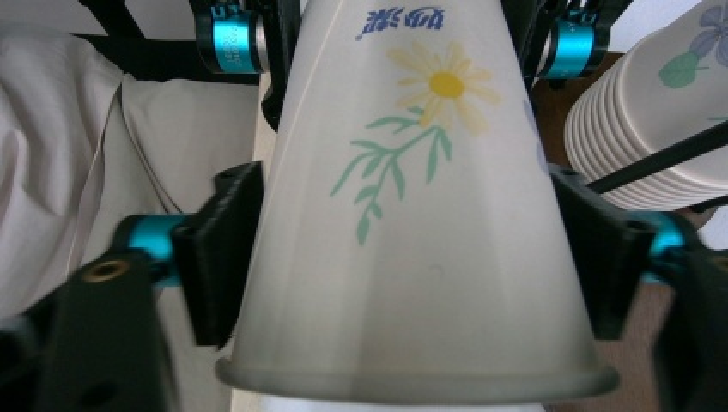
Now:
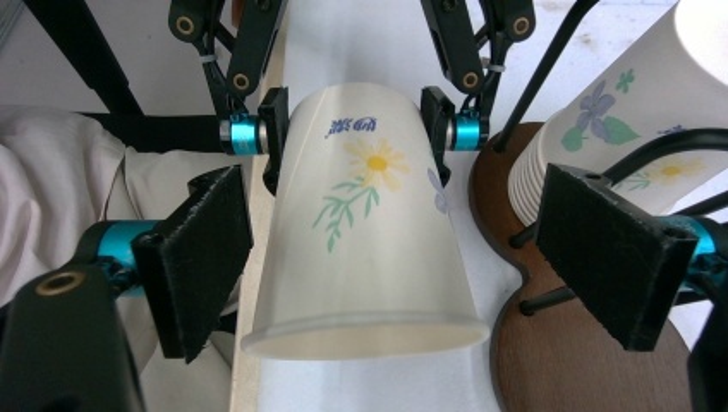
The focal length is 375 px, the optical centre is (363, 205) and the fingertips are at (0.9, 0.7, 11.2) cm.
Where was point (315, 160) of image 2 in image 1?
[339, 76]
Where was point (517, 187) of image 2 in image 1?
[578, 135]
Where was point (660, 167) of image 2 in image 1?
out of view
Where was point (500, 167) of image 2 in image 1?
[556, 108]
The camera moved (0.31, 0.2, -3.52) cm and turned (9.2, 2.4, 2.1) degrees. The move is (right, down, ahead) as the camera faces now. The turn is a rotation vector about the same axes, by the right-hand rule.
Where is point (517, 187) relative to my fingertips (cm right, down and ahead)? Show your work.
Match in image 1: (578, 135)
Lens distortion: small
With the camera's turn undone = (578, 135) rotated by (-9.2, -2.4, -2.1) degrees = (552, 190)
Shift in x = 552 - 517 = 35 px
Pixels from centre = 552 - 363 = 189 px
Depth = (focal length · move right - pixels from centre · move ahead) / shift = (375 · 0.31 - 189 · (-3.52)) / 35 = (116.25 - (-665.28)) / 35 = 781.53 / 35 = 22.3 cm
Right of the camera = (x - centre x) · depth / focal length = (517 - 363) · 22.3 / 375 = 9.2 cm
Down from the camera = (y - centre y) · depth / focal length = (187 - 205) · 22.3 / 375 = -1.1 cm
From the fingertips = (right, down, depth) - fingertips = (9.2, -1.1, 22.3) - (0.9, 0.7, 11.2) = (8.3, -1.8, 11.1) cm
Between the fingers? no
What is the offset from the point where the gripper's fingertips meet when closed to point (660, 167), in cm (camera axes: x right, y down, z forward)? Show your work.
Match in image 1: out of view, so can't triangulate
Estimated depth ≈ 14.2 cm
Right of the camera ≈ 11.4 cm
Down from the camera ≈ -1.5 cm
From the fingertips = (right, down, depth) - fingertips = (11.4, -1.5, 14.2) - (0.9, 0.7, 11.2) = (10.5, -2.2, 3.0) cm
Between the fingers? no
